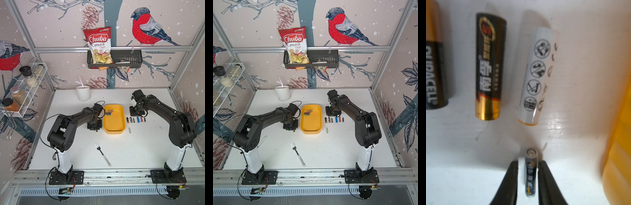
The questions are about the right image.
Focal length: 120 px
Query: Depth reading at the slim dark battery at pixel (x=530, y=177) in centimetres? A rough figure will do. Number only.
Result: 9
